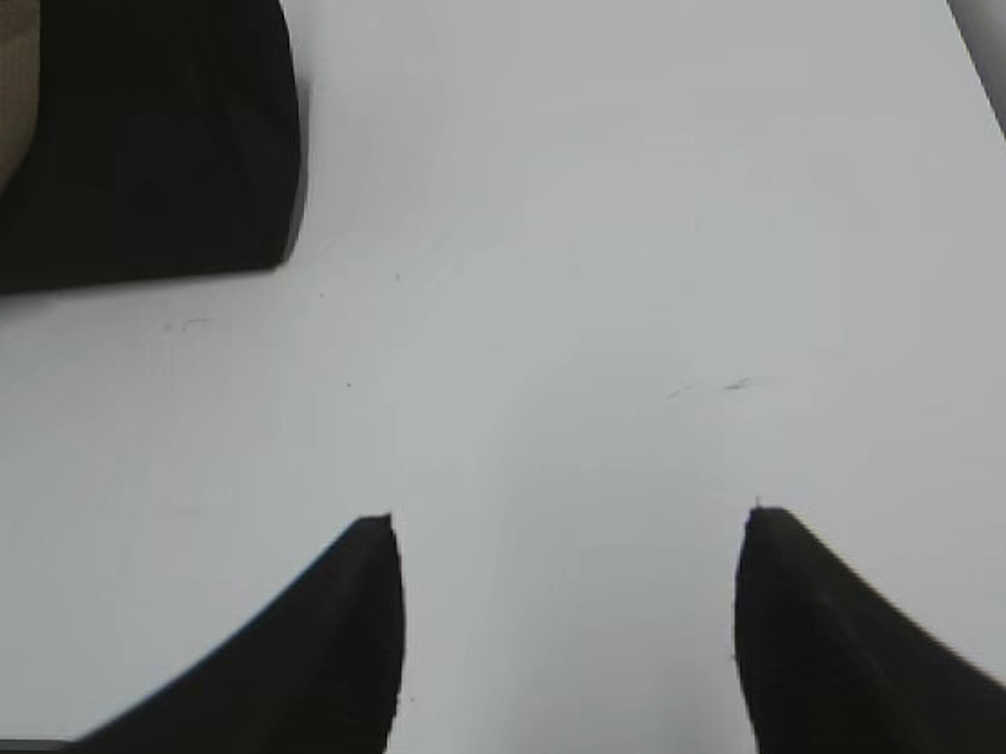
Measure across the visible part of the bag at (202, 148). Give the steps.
Physical span ≈ 12.7 cm
Opposite edges: (29, 148), (304, 148)
Span in pixels = 304 - 29 = 275 px
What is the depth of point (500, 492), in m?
0.372
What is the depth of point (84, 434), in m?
0.380
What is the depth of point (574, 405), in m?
0.395
